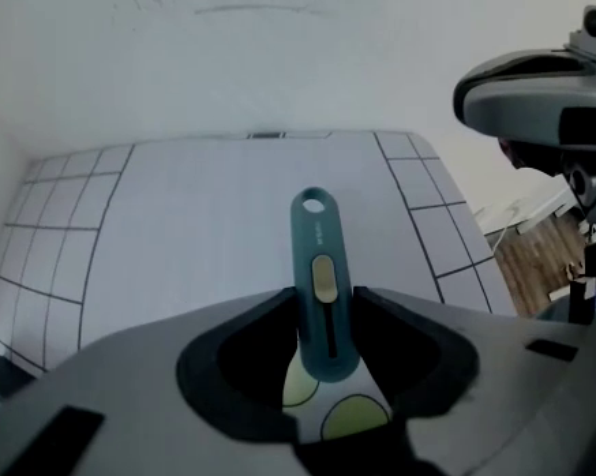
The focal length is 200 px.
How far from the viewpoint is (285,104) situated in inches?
7.11

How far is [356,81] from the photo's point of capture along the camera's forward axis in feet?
0.52

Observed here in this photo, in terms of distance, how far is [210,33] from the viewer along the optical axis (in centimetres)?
11.0

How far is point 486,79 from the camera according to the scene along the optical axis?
0.05 metres

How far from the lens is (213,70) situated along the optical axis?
13.9 centimetres

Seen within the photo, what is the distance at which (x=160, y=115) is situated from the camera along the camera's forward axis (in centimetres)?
17.1

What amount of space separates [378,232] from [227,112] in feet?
0.62

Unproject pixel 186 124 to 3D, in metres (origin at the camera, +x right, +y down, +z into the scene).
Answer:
(-0.124, -0.116, 0.187)

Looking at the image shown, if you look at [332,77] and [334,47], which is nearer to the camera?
[334,47]

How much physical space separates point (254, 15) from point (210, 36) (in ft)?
0.13

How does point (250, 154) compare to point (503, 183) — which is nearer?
point (250, 154)

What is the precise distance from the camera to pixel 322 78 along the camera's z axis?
0.16m

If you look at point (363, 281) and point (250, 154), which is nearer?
point (363, 281)

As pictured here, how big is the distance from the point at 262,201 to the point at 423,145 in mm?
212

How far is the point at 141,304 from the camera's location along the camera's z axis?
0.454 feet

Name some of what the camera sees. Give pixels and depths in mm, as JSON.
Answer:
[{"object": "utility knife", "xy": [315, 240], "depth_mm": 102}]

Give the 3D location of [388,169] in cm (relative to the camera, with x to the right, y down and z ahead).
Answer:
(9.5, -7.0, 19.6)

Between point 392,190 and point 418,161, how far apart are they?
0.209ft
